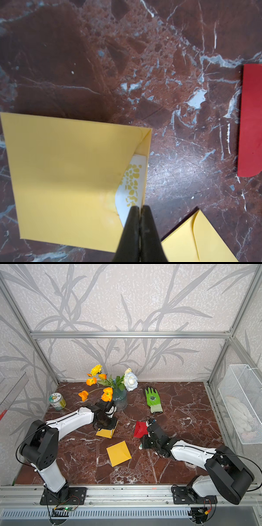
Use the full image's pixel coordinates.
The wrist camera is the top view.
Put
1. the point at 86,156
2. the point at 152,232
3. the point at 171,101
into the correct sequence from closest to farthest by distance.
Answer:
the point at 152,232, the point at 86,156, the point at 171,101

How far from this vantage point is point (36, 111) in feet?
0.41

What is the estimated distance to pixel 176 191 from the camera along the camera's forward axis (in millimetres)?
154

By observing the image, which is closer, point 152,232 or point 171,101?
point 152,232

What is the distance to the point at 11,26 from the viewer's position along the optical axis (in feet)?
0.37

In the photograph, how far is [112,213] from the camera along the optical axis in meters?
0.12

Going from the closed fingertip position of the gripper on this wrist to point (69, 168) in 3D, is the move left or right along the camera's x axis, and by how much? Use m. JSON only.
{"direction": "left", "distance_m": 0.053}

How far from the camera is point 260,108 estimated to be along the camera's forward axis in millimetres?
134

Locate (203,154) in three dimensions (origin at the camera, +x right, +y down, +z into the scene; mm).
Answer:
(77, 23, 150)

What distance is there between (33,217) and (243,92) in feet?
0.73

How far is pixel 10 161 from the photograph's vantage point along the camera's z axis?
0.12 metres

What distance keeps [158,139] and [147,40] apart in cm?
8.2

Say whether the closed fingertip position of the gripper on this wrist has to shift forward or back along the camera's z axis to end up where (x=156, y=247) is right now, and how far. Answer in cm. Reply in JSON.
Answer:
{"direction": "back", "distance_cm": 3.2}

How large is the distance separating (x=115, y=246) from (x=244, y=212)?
159mm

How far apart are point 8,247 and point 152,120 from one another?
171mm

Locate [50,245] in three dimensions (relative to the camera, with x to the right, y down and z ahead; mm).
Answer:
(-77, 104, 147)

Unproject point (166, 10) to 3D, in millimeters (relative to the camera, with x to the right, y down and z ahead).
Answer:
(30, -95, 121)

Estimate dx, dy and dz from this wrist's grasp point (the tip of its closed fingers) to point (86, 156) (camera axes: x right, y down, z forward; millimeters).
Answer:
(-39, -32, 17)

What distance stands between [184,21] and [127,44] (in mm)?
53

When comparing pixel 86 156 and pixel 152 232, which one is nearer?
pixel 152 232

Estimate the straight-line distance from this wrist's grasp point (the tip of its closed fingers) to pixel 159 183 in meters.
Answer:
0.06

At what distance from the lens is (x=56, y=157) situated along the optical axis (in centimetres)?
11.4

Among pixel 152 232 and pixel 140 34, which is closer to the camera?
pixel 152 232

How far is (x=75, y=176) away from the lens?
117 mm

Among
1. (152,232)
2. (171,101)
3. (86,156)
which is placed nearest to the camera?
(152,232)

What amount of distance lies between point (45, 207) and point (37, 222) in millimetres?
18

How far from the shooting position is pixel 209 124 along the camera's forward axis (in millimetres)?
145
